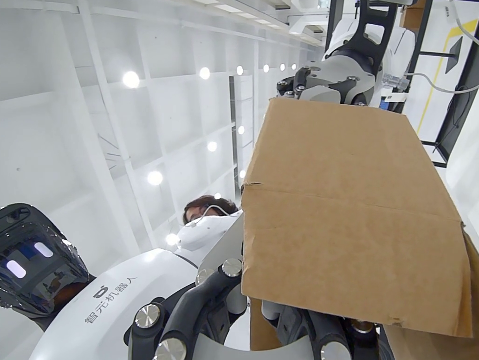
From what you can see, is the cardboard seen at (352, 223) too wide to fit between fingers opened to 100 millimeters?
No
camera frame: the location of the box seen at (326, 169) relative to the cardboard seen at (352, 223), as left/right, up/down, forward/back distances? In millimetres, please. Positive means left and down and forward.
(5, -20, 13)
